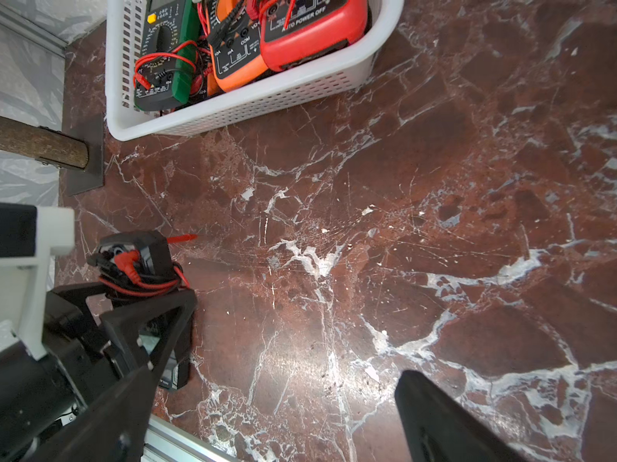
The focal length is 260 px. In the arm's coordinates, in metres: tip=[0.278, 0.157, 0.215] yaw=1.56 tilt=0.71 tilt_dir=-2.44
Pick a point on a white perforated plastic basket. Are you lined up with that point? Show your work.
White perforated plastic basket: pixel (215, 111)
Spot straight below the gripper: (370, 294)
Error right in the image ≈ -0.124 m
Error up in the image ≈ 0.170 m
Image right, in the arm's axes = (cos(yaw), sin(yaw)) = (cos(1.56), sin(1.56)) = (0.011, 1.000)
Image up, in the arm's axes = (-sin(yaw), cos(yaw)) = (-1.000, 0.011)
Move = error right × image right + error up × image up = -0.124 × (0.011, 1.000) + 0.170 × (-1.000, 0.011) = (-0.171, -0.122) m
Goal = tip + move = (0.278, 0.157) + (-0.171, -0.122) = (0.107, 0.035) m
Distance to move = √((-0.171)² + (-0.122)²) = 0.210 m
Lined up (within 0.02 m)? 0.210 ≥ 0.02, so no
